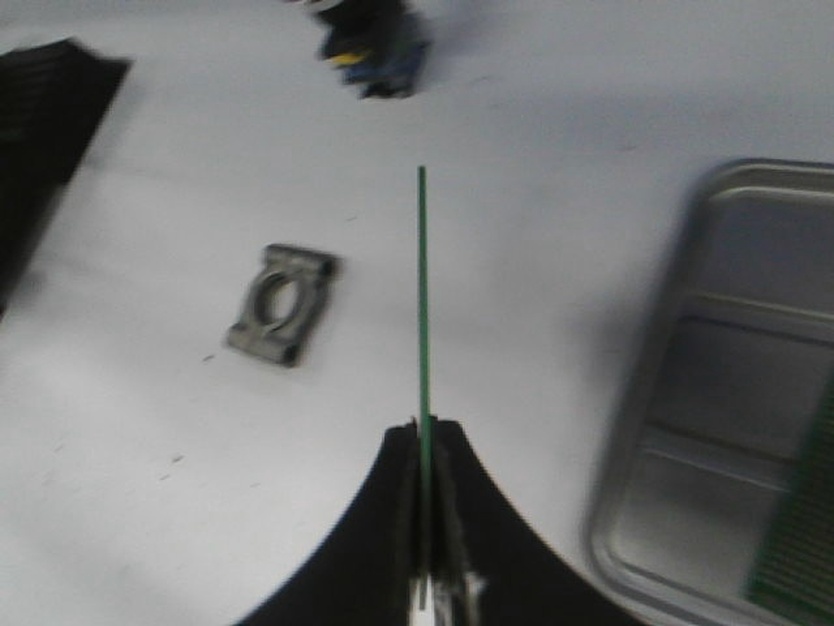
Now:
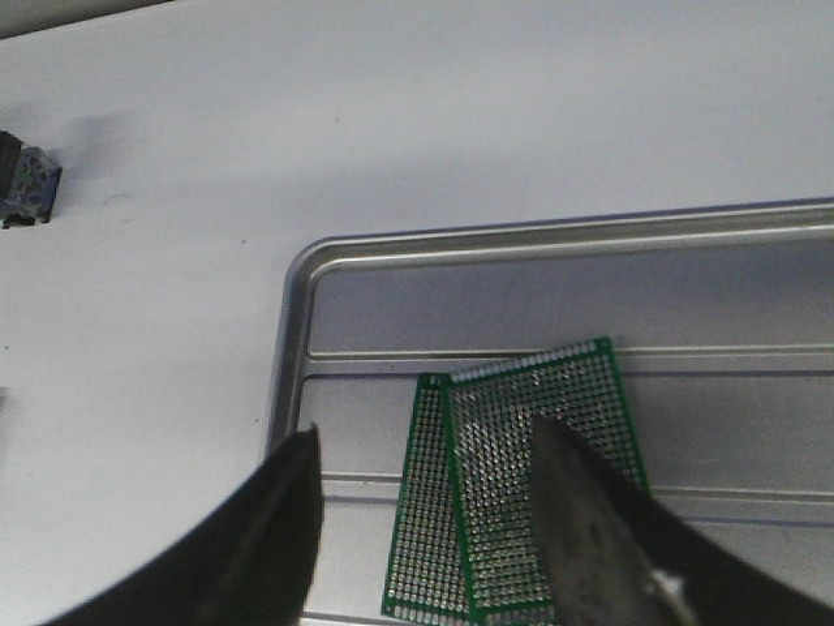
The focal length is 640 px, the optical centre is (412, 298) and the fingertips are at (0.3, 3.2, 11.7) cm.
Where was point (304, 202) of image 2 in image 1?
[714, 115]
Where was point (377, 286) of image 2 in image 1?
[800, 226]
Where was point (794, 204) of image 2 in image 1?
out of view
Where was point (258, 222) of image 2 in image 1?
[650, 128]
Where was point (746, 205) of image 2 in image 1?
out of view
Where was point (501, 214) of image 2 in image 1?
out of view
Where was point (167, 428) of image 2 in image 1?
[510, 336]
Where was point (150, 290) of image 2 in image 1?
[511, 185]
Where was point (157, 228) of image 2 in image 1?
[526, 120]
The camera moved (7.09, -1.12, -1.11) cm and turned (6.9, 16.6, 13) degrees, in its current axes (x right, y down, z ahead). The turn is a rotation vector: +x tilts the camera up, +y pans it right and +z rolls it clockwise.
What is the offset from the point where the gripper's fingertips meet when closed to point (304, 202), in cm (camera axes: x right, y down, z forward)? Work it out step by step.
In image 1: (714, 115)
Lens distortion: small
Without the rotation = (714, 115) rotated by (-6.9, -16.6, -13) degrees = (471, 170)
Disparity in x = 471 - 304 = 167 px
Pixels from centre = 471 - 412 = 59 px
Depth = (focal length * move right - pixels from centre * move ahead) / disparity = (640 * 7.09 - 59 * (-1.11)) / 167 = (4537.6 - (-65.49)) / 167 = 4603.09 / 167 = 27.6 cm
Right of the camera = (x - centre x) * depth / focal length = (304 - 412) * 27.6 / 640 = -4.7 cm
Down from the camera = (y - centre y) * depth / focal length = (202 - 298) * 27.6 / 640 = -4.1 cm
Offset = (right, down, depth) - fingertips = (-4.7, -4.1, 27.6) - (0.3, 3.2, 11.7) = (-5.0, -7.3, 15.9) cm
Would closing now pinch that exact spot? no
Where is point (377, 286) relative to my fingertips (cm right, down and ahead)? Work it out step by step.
In image 1: (800, 226)
Lens distortion: small
Without the rotation = (800, 226) rotated by (-6.9, -16.6, -13) degrees = (563, 252)
Disparity in x = 563 - 377 = 186 px
Pixels from centre = 563 - 412 = 151 px
Depth = (focal length * move right - pixels from centre * move ahead) / disparity = (640 * 7.09 - 151 * (-1.11)) / 186 = (4537.6 - (-167.61)) / 186 = 4705.21 / 186 = 25.3 cm
Right of the camera = (x - centre x) * depth / focal length = (377 - 412) * 25.3 / 640 = -1.4 cm
Down from the camera = (y - centre y) * depth / focal length = (286 - 298) * 25.3 / 640 = -0.5 cm
Offset = (right, down, depth) - fingertips = (-1.4, -0.5, 25.3) - (0.3, 3.2, 11.7) = (-1.7, -3.7, 13.6) cm
Would closing now pinch that exact spot? no
